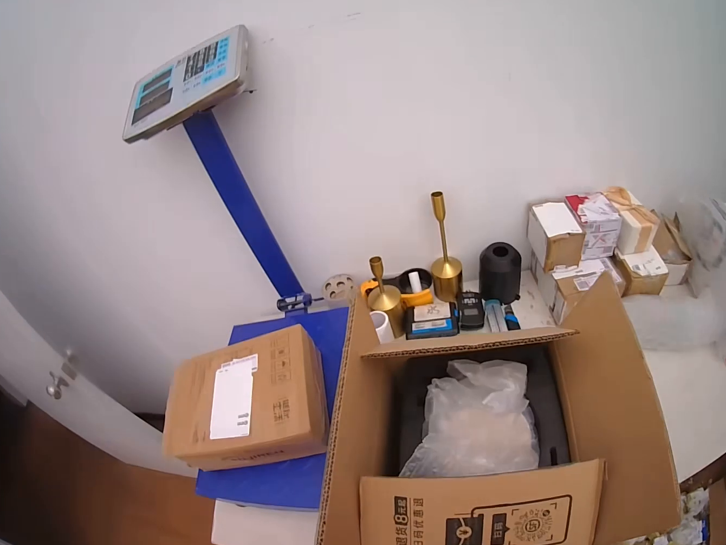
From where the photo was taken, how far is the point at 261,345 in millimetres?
543

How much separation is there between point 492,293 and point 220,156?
2.010 ft

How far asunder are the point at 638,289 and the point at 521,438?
1.469 feet

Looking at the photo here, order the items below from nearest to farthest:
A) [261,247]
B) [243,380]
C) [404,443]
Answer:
[404,443]
[243,380]
[261,247]

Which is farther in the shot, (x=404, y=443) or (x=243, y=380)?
(x=243, y=380)

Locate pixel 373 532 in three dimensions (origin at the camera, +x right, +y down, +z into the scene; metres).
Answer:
(0.010, 0.256, 0.256)

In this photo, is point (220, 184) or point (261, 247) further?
point (261, 247)

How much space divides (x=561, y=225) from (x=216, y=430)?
69.9 cm

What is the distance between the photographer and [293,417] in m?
0.431

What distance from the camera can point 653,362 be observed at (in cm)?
45.7

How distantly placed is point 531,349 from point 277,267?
51.6 centimetres

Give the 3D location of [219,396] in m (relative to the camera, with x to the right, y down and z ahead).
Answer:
(-0.236, 0.201, 0.485)

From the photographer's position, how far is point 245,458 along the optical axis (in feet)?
1.428

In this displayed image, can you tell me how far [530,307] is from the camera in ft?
2.217

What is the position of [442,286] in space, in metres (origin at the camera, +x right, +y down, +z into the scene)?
(0.179, 0.031, 0.737)

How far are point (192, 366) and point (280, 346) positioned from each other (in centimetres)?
19.5

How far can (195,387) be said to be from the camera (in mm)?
509

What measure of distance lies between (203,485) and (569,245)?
2.662 ft

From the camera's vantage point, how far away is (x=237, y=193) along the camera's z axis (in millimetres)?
570

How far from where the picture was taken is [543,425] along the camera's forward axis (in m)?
0.333

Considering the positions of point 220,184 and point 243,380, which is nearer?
point 243,380

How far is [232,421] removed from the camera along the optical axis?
0.442m

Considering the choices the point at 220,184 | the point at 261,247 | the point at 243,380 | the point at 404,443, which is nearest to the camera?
the point at 404,443
